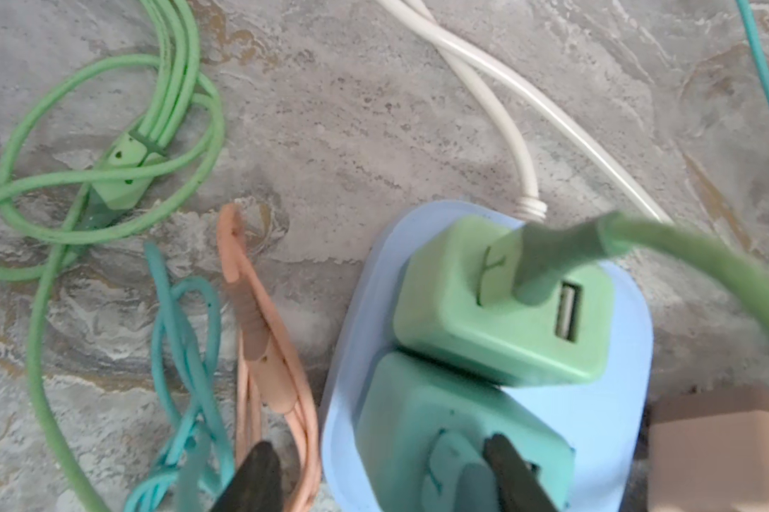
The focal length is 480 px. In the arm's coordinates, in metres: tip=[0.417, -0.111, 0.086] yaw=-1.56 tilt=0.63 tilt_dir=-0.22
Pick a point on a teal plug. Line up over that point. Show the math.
Teal plug: pixel (411, 412)
Spot straight below the gripper: (369, 452)
Gap right in the picture ≈ 0.008 m
Gap up in the picture ≈ 0.008 m
Picture right, in the arm's axes = (cos(yaw), sin(yaw)) = (cos(-1.56), sin(-1.56)) = (0.011, -1.000)
Picture up, in the arm's axes = (-sin(yaw), cos(yaw)) = (1.000, 0.011)
Move = gap right · picture right + gap up · picture up = 0.008 · (0.011, -1.000) + 0.008 · (1.000, 0.011) = (0.008, -0.008) m
Goal = tip + move = (0.417, -0.111) + (0.008, -0.008) = (0.425, -0.119) m
Distance to move = √(0.008² + (-0.008)²) = 0.011 m
Lined up already (within 0.02 m)? 0.011 < 0.02, so yes
